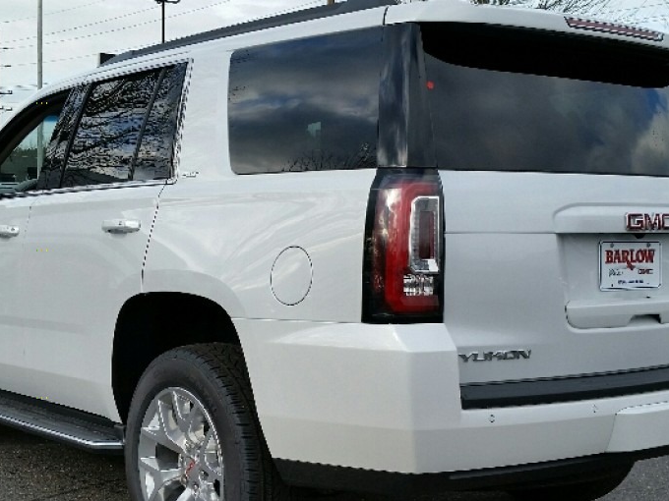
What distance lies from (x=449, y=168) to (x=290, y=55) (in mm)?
790

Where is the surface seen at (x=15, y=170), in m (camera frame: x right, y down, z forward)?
(-1.51, -0.38, 5.25)

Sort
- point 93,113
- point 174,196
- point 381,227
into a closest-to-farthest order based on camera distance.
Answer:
point 381,227 < point 174,196 < point 93,113

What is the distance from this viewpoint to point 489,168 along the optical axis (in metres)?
3.36

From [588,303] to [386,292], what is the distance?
0.71 metres

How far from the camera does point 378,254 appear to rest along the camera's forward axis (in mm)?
3178

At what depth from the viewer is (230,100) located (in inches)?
155

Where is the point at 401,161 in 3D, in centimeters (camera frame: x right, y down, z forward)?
(20, -26, 325)

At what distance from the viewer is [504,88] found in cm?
351

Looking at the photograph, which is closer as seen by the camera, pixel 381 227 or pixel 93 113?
pixel 381 227

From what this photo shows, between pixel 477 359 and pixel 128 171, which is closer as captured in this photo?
pixel 477 359

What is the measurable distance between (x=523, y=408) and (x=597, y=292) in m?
0.50

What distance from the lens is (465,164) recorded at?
3334mm

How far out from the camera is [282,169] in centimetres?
361

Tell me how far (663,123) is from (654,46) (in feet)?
0.90

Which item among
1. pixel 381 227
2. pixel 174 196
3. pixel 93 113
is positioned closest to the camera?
pixel 381 227

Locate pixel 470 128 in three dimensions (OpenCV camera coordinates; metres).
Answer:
(0.42, -0.37, 3.39)

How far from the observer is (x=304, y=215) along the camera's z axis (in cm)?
337

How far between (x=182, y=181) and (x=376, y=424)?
129 centimetres

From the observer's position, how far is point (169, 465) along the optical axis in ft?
12.9

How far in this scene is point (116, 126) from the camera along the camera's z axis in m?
4.54

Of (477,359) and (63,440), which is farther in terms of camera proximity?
(63,440)

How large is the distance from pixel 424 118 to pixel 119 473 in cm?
288
